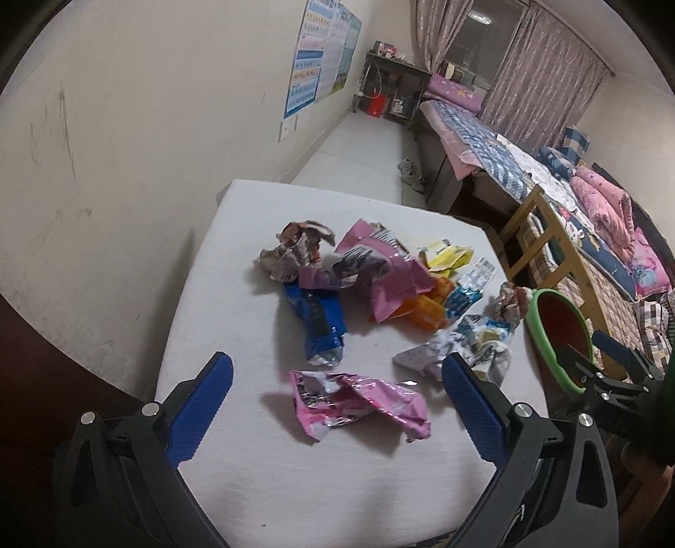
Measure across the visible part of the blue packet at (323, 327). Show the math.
Physical span: about 9.0 cm
Opposite edges: (310, 289), (336, 365)
Span in the image = sqrt((336 - 310)^2 + (365 - 289)^2) = 80 px
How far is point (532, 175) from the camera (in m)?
1.070
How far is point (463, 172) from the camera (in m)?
0.871
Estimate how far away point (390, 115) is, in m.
2.397
